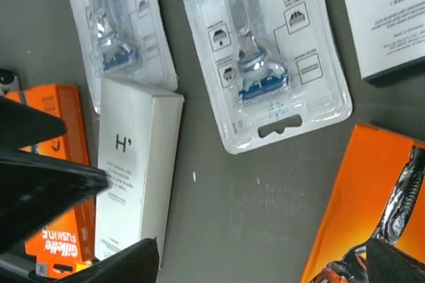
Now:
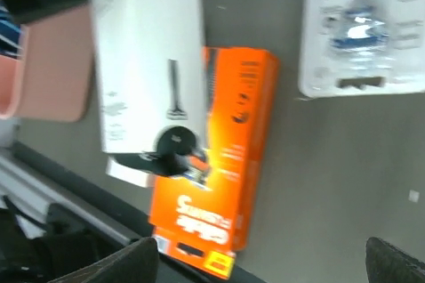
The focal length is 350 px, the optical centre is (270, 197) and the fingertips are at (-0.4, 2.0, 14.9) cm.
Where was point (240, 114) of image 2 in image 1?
[56, 143]
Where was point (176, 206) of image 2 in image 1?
[42, 233]
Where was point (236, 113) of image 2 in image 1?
[53, 143]
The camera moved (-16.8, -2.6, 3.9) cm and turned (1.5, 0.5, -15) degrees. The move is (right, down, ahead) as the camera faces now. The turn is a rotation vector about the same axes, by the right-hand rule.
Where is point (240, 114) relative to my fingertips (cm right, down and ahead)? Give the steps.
In image 1: (56, 143)
Lens distortion: small
Without the rotation = (56, 143) rotated by (-1.5, -0.5, 15) degrees = (73, 98)
Disparity in x = 73 - 240 = -167 px
Pixels from centre = 73 - 270 = -197 px
Depth = (focal length * move right - pixels from centre * move ahead) / disparity = (350 * (-16.8) - (-197) * 3.9) / (-167) = (-5880 - (-768.3)) / (-167) = -5111.7 / (-167) = 30.6 cm
Right of the camera = (x - centre x) * depth / focal length = (240 - 270) * 30.6 / 350 = -2.6 cm
Down from the camera = (y - centre y) * depth / focal length = (114 - 197) * 30.6 / 350 = -7.3 cm
From the fingertips = (right, down, depth) - fingertips = (-2.6, -7.3, 30.6) - (-0.4, 2.0, 14.9) = (-2.2, -9.3, 15.7) cm
If I closed now, would that point be between the fingertips? no
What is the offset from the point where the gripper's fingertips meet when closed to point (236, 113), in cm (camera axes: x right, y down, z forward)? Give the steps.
In image 1: (53, 143)
Lens distortion: small
Without the rotation = (53, 143) rotated by (-1.5, -0.5, 15) degrees = (70, 97)
Disparity in x = 70 - 236 = -166 px
Pixels from centre = 70 - 270 = -200 px
Depth = (focal length * move right - pixels from centre * move ahead) / disparity = (350 * (-16.8) - (-200) * 3.9) / (-166) = (-5880 - (-780)) / (-166) = -5100 / (-166) = 30.7 cm
Right of the camera = (x - centre x) * depth / focal length = (236 - 270) * 30.7 / 350 = -3.0 cm
Down from the camera = (y - centre y) * depth / focal length = (113 - 197) * 30.7 / 350 = -7.4 cm
From the fingertips = (right, down, depth) - fingertips = (-3.0, -7.4, 30.7) - (-0.4, 2.0, 14.9) = (-2.6, -9.4, 15.8) cm
If I closed now, would that point be between the fingertips? no
